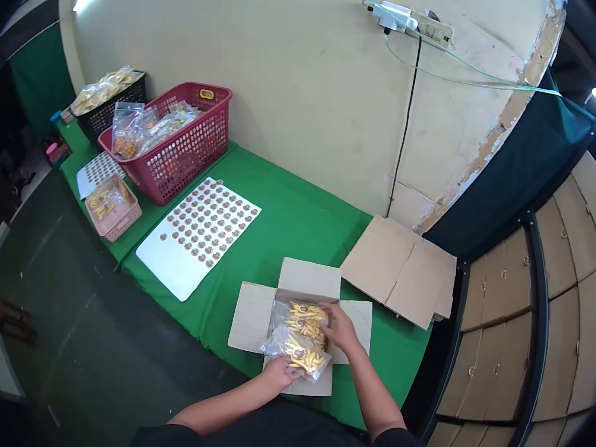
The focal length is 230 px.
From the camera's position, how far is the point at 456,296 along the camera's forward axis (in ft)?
2.332

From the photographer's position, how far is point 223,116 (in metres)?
0.853

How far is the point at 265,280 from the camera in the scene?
0.761 m

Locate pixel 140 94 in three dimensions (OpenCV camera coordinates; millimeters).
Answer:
(-1029, -825, 1040)

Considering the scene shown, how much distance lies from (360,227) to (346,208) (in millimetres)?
102

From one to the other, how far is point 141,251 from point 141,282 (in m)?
0.131

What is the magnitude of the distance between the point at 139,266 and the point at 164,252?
12.1 cm

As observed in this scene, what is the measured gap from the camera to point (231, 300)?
0.714 metres

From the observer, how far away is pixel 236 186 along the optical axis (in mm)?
960

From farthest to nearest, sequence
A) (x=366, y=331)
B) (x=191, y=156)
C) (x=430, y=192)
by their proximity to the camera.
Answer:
(x=191, y=156)
(x=430, y=192)
(x=366, y=331)

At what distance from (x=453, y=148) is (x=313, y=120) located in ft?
1.618

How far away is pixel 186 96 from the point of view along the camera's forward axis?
3.094 ft

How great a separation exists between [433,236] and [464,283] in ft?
0.808

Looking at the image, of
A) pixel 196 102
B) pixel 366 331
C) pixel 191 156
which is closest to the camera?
pixel 366 331

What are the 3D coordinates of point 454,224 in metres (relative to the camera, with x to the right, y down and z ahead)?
(0.601, 0.007, 0.734)

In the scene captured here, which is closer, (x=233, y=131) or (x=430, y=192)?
(x=430, y=192)

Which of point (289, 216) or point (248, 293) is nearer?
point (248, 293)

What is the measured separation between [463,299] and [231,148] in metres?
1.235

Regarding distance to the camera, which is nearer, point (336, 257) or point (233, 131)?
point (336, 257)

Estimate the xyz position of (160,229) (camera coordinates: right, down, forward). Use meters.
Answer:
(-0.553, 0.030, 0.804)

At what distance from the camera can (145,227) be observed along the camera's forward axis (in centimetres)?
79.2

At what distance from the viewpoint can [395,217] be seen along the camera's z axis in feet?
2.935

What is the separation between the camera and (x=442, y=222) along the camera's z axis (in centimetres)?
77.5
